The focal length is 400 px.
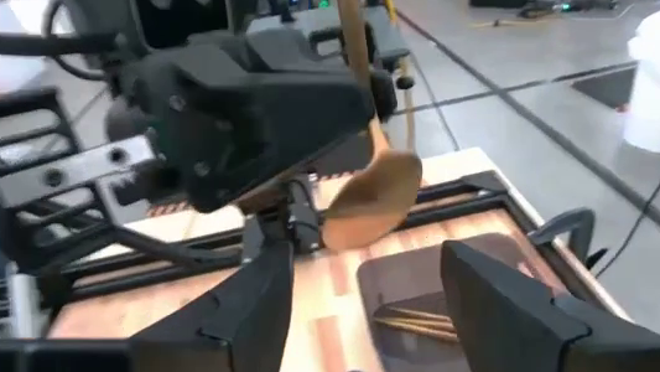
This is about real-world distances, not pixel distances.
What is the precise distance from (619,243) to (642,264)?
120 millimetres

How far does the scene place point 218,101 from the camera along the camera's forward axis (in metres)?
0.140

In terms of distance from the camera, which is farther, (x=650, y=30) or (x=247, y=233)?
(x=650, y=30)

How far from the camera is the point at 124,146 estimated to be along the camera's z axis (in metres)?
0.141

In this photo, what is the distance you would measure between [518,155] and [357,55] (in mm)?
2337

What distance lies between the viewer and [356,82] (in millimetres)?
117

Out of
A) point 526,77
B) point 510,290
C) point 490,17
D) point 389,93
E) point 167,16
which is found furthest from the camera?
point 490,17

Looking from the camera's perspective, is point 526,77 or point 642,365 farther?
point 526,77

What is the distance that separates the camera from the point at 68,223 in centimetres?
13.7

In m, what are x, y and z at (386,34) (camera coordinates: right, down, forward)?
(0.151, -0.400, 1.049)

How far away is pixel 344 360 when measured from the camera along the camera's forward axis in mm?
485

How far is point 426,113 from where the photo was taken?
277.9cm

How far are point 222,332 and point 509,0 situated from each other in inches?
202.84

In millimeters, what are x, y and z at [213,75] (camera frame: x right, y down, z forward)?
(-40, -38, 138)

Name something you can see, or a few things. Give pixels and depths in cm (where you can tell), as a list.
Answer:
- dark tray (438,301)
- gold spoon (368,196): 12.7 cm

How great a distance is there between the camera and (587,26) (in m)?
3.625

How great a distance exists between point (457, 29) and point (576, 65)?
1.510 m

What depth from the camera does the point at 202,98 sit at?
139 millimetres
